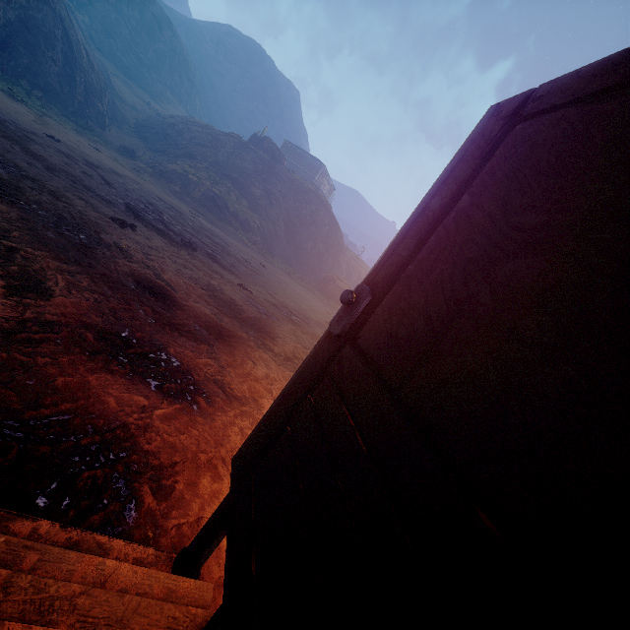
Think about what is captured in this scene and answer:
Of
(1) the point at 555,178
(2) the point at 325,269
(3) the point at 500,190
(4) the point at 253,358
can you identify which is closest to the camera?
(1) the point at 555,178

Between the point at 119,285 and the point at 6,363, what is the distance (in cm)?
258

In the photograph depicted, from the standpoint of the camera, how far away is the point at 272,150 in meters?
36.4

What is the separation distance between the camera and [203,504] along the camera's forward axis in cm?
254

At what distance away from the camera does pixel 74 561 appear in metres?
1.49

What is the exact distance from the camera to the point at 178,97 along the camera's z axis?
51688 millimetres

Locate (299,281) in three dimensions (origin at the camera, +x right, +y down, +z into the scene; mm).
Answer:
(-1089, -2424, 22484)

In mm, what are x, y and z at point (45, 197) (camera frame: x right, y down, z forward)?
(-5295, -2314, 6195)

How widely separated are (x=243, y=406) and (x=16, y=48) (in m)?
26.3

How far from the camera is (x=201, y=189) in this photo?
2303 centimetres

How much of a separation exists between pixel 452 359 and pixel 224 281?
8.80 metres

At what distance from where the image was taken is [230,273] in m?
10.9

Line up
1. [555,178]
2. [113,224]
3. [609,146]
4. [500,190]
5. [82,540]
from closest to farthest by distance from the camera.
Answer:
[609,146] → [555,178] → [500,190] → [82,540] → [113,224]

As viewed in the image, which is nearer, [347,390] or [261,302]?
[347,390]

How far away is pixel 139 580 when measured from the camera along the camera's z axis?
1581 mm

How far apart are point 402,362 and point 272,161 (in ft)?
122

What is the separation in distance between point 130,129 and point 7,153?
2883cm

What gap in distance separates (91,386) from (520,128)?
11.6 feet

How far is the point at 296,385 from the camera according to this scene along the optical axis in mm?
1573

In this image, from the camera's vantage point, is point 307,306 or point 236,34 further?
point 236,34

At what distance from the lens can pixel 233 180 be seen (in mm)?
28656

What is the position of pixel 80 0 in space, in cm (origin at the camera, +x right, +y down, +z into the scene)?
(-2893, -3875, 3881)

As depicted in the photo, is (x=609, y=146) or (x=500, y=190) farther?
(x=500, y=190)
